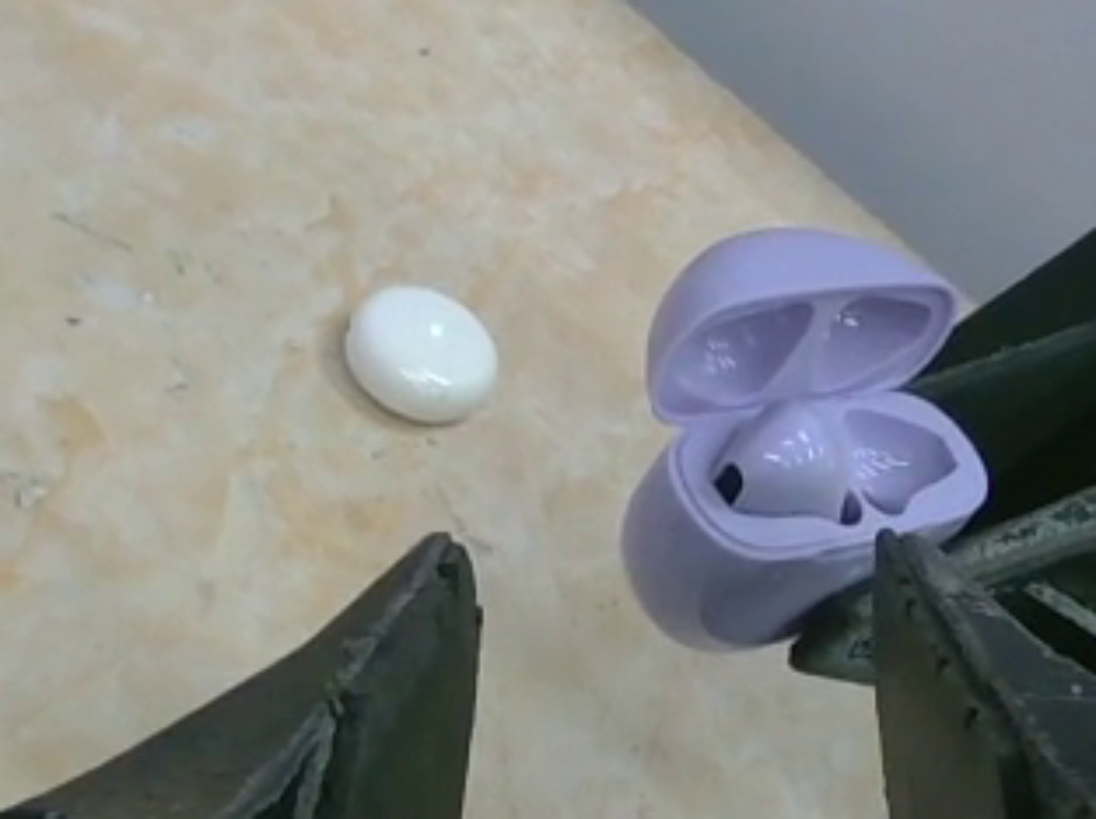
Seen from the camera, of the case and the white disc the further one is the white disc.
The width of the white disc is 4.9 centimetres.
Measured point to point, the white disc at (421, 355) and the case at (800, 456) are 28.5 centimetres apart.
